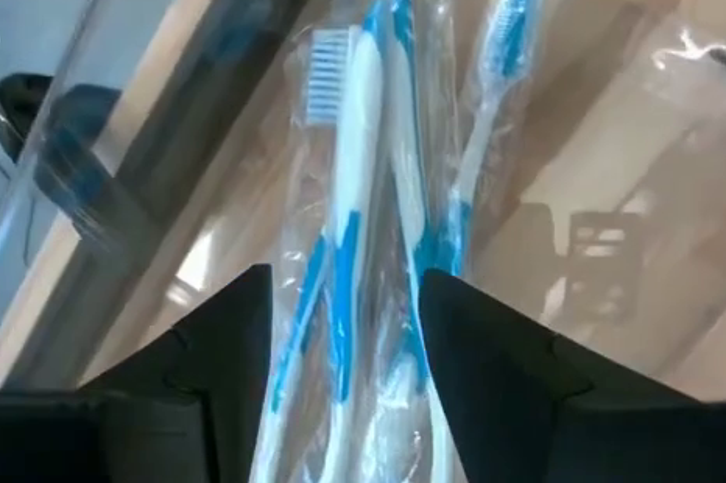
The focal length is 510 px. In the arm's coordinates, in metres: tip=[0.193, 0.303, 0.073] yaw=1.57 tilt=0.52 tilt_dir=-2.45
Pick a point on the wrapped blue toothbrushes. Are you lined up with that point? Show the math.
Wrapped blue toothbrushes: pixel (338, 285)
Where the gripper would land: (391, 280)
Error right in the image ~ -0.015 m
Error up in the image ~ -0.002 m
Image right, in the arm's axes = (cos(yaw), sin(yaw)) = (cos(1.57), sin(1.57)) = (0.001, 1.000)
Image up, in the arm's axes = (-sin(yaw), cos(yaw)) = (-1.000, 0.001)
Move = error right * image right + error up * image up = -0.015 * (0.001, 1.000) + (-0.002) * (-1.000, 0.001) = (0.002, -0.015) m
Target = tip + move = (0.193, 0.303) + (0.002, -0.015) = (0.195, 0.288) m
Length of the move = sqrt(0.002**2 + (-0.015)**2) = 0.015 m
Lined up (within 0.02 m)? 0.015 < 0.02, so yes
